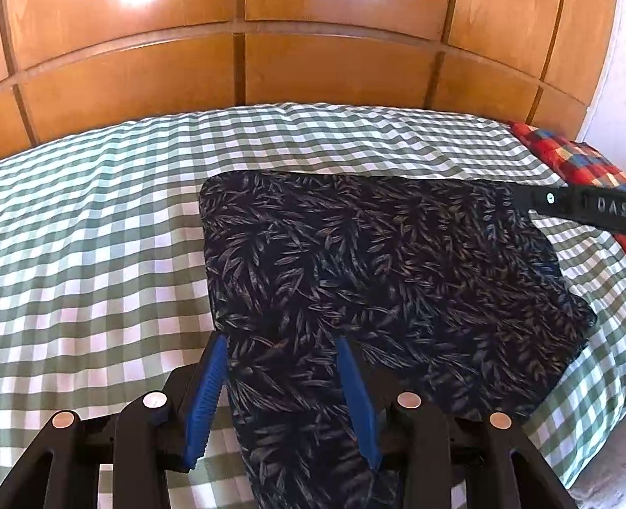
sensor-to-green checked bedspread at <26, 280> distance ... 19.7 centimeters
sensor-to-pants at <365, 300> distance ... 17.6 centimeters
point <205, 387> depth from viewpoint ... 8.0 centimeters
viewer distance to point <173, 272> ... 22.2 centimeters
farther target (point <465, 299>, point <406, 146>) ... point <406, 146>
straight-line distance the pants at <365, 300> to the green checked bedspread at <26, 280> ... 28.3 centimeters
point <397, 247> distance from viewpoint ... 20.6 centimeters
